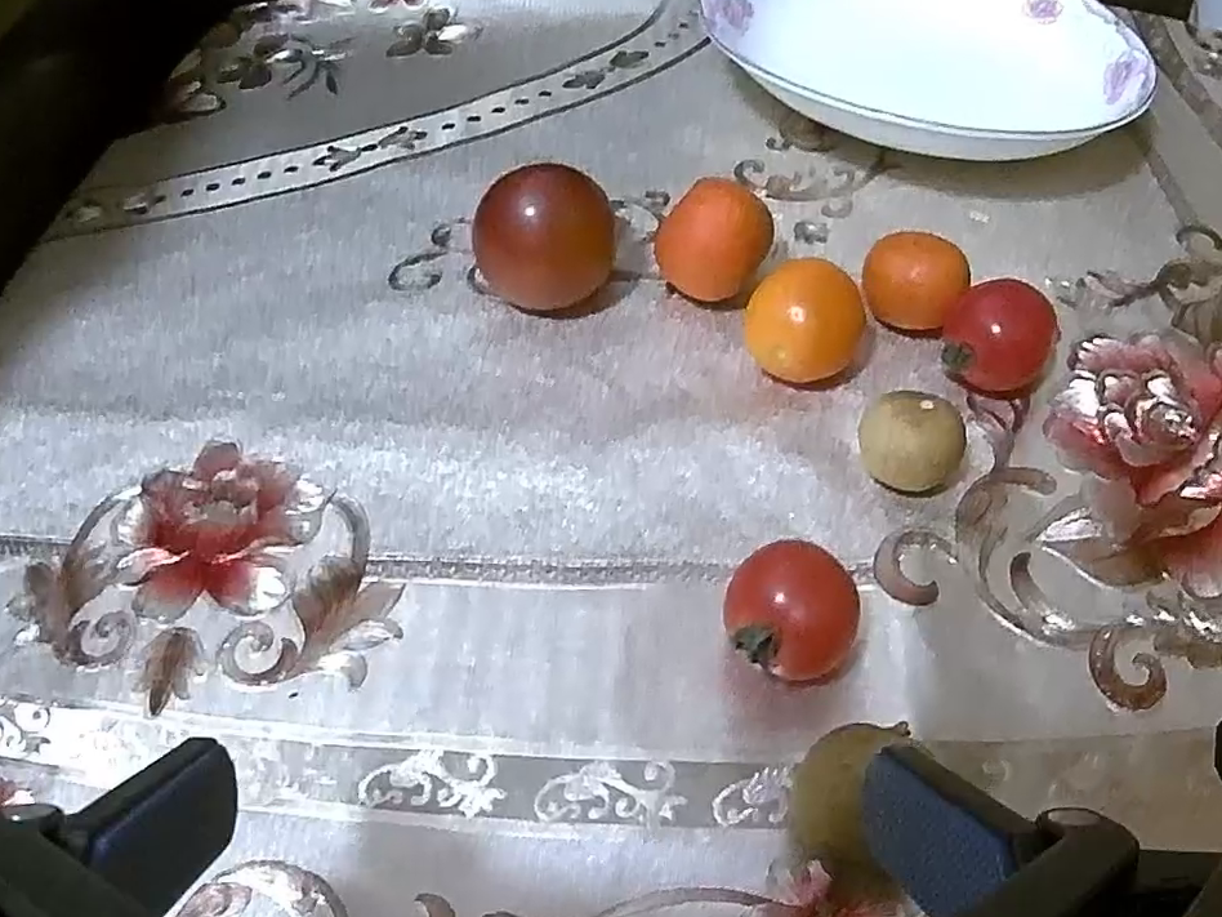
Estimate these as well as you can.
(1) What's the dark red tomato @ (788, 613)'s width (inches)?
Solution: 1.1 inches.
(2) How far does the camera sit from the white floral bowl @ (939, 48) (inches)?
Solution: 13.3 inches.
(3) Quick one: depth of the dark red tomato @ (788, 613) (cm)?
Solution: 18.0 centimetres.
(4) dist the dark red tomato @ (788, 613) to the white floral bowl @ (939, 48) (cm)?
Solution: 29.1 centimetres.
